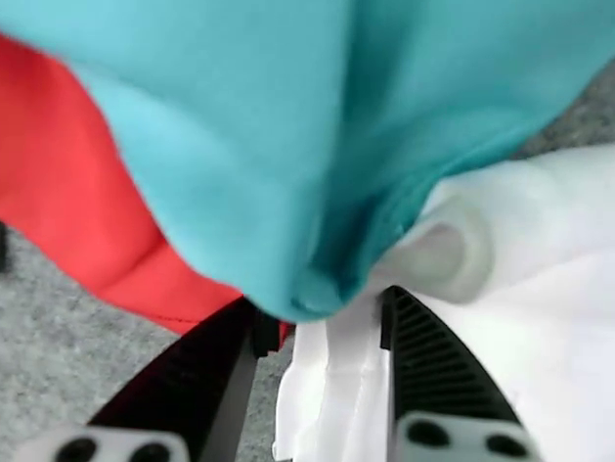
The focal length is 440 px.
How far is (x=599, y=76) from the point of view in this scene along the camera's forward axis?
0.314ft

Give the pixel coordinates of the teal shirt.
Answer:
(286, 123)

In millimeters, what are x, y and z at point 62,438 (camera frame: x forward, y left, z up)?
(72, 40, -34)

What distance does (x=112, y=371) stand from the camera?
14.9 centimetres

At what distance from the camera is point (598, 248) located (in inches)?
4.61

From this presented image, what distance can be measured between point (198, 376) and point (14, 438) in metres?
0.131

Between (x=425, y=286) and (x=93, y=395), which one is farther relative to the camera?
(x=93, y=395)

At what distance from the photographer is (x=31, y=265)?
0.123 metres

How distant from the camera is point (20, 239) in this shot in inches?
4.66

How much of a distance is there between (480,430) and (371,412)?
0.079 m

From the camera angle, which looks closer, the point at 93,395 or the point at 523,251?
the point at 523,251

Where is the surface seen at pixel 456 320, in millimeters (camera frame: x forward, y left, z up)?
(130, -43, -26)

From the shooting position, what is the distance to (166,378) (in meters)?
0.090

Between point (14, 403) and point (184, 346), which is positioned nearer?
point (184, 346)

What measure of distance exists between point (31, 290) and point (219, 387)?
7.6cm

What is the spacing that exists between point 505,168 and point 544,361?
0.068 m

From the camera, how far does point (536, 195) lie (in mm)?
111

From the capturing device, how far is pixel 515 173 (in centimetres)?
11.0
